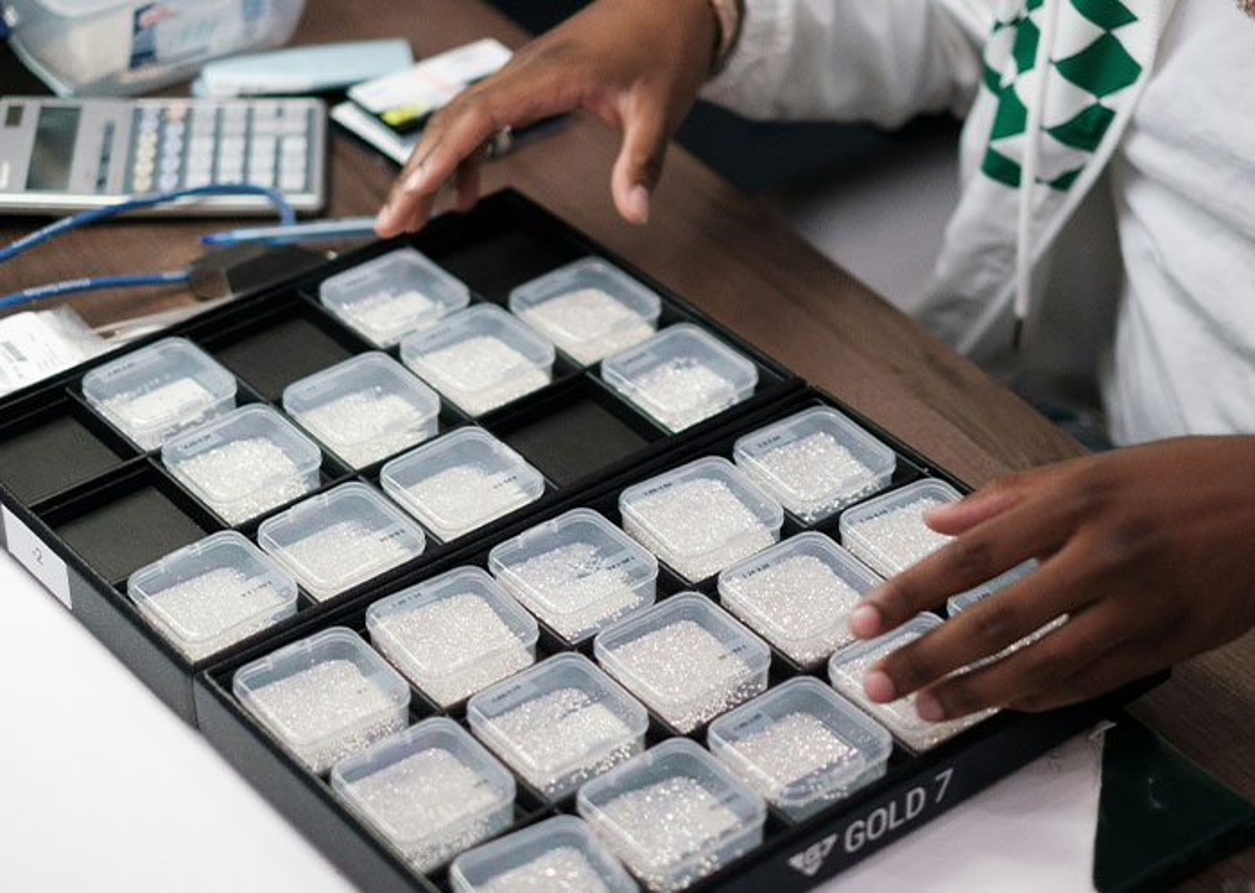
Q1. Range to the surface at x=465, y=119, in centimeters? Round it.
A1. 108 centimeters

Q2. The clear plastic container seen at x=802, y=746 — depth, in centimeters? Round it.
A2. 86 centimeters

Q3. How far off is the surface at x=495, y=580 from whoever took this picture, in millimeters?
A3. 912 millimeters

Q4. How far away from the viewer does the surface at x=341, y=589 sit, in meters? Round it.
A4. 0.91 meters

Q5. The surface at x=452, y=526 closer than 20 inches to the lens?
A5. no

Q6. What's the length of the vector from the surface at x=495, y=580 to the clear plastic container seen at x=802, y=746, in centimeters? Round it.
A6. 13 centimeters

